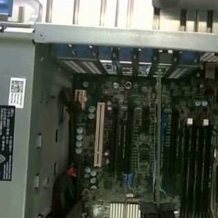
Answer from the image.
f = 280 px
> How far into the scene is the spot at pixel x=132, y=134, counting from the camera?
Approx. 38.4 centimetres.
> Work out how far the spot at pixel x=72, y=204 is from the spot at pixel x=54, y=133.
Approx. 8.9 centimetres.
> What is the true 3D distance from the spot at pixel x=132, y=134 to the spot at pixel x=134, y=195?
Approx. 8.5 centimetres.
